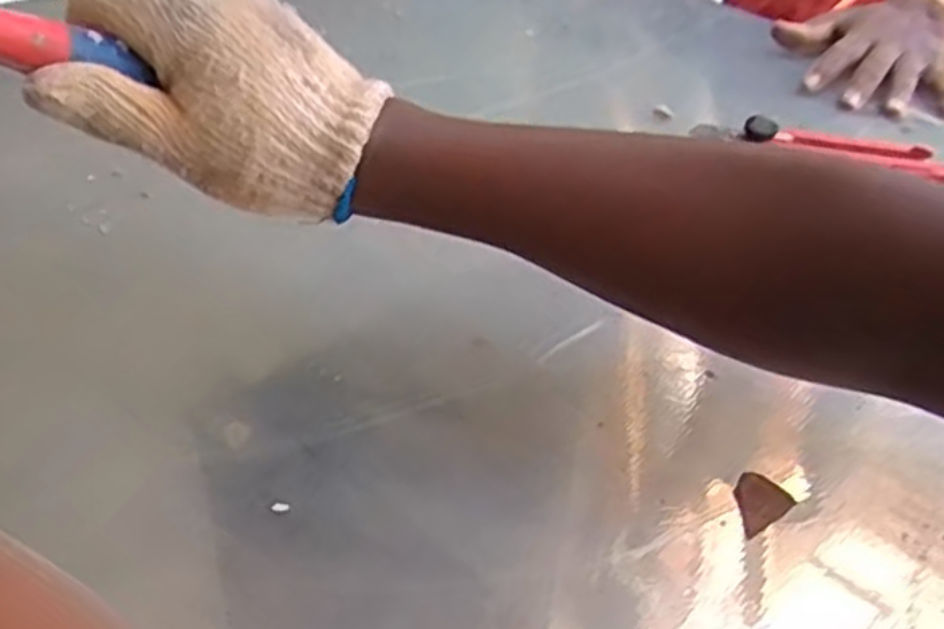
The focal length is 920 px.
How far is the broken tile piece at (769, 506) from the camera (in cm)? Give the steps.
Edges: (744, 536), (795, 500)
Real span ≈ 2.5 cm
Span in the image = √((795 - 744)² + (536 - 500)²) = 62 px
Depth = focal length × real span / span in the image = 920 × 2.5 / 62 = 37.1 cm
